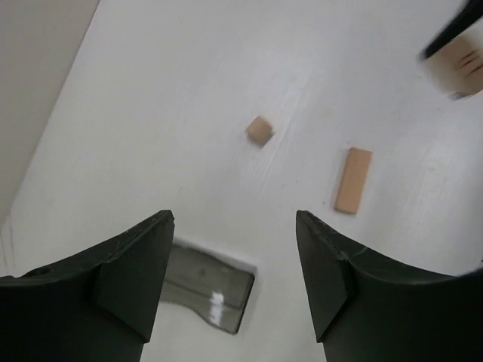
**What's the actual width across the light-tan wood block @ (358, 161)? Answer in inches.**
It measures about 1.2 in.

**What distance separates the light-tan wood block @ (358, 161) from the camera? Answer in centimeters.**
Around 40.8 cm.

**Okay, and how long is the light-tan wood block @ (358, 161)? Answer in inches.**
3.5 in, roughly.

